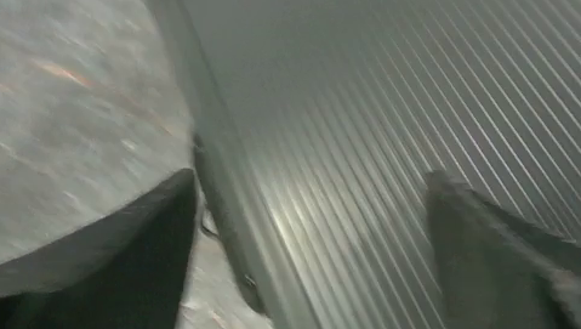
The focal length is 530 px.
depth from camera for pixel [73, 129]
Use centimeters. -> Its depth is about 45.2 cm.
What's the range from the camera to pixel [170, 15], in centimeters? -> 29.3 cm.
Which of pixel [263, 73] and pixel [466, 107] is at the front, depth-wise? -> Going with pixel [466, 107].
